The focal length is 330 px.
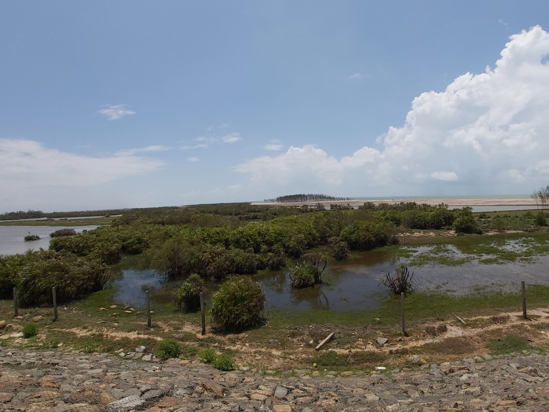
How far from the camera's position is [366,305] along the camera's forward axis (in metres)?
15.8

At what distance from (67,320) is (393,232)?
98.3 ft

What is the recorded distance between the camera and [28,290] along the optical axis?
18820mm

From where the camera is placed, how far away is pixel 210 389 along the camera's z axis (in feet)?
23.6

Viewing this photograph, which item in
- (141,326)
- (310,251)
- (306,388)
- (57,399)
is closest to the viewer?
(57,399)

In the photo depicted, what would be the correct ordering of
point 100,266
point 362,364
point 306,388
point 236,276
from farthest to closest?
point 100,266, point 236,276, point 362,364, point 306,388

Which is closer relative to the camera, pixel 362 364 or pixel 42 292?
pixel 362 364

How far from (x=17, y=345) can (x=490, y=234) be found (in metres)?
41.8

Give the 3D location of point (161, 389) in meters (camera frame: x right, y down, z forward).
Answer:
(-2.12, 3.59, 6.96)

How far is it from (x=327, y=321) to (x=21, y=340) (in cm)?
1106

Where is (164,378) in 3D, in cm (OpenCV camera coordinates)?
(-233, 381, 784)

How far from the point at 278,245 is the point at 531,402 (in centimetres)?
2293

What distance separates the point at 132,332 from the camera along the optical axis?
1361 centimetres

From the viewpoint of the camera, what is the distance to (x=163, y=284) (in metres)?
23.4

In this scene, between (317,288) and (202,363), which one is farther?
(317,288)

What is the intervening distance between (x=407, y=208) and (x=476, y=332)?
52604 mm

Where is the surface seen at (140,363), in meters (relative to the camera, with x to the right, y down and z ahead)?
(-3.56, 4.34, 9.91)

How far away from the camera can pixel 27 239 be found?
57459 millimetres

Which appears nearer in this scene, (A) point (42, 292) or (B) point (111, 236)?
(A) point (42, 292)

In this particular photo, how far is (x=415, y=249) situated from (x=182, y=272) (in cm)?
2070

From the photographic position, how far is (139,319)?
15904 millimetres

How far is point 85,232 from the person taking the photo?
38.5 meters

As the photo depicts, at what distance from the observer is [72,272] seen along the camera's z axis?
799 inches
